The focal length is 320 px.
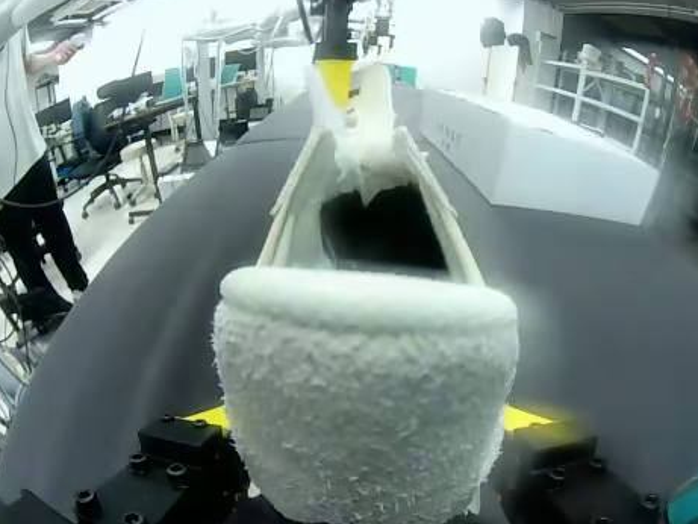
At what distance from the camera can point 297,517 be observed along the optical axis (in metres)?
0.064

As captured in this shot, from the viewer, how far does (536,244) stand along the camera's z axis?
269mm

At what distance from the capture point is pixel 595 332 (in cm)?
17.5

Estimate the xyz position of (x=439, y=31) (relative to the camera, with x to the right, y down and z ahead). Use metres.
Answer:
(1.170, -3.252, 3.472)

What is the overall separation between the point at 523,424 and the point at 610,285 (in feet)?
0.785

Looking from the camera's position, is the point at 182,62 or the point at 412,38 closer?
the point at 182,62

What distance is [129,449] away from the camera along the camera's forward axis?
0.112 m

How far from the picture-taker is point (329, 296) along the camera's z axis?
0.176ft

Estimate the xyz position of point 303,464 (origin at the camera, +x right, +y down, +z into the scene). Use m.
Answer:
(-0.011, 0.043, 0.058)

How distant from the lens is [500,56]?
3593 millimetres

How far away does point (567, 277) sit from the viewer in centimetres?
22.7

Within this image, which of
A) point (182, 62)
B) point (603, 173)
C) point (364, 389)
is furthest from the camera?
point (182, 62)

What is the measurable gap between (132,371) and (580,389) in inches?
10.48

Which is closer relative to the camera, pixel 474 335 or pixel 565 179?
pixel 474 335

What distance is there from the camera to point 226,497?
6.9cm

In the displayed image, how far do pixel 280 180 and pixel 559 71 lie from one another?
5.279 m

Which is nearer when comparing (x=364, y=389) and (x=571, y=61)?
(x=364, y=389)

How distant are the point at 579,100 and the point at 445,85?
187.9cm

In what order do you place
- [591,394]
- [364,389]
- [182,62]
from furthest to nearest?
[182,62], [591,394], [364,389]

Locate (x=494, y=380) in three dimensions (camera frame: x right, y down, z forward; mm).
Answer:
(27, 22, 53)

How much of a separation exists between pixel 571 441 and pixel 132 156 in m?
2.789

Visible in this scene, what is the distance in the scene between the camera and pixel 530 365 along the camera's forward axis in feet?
0.516

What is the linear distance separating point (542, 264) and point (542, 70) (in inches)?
206.62
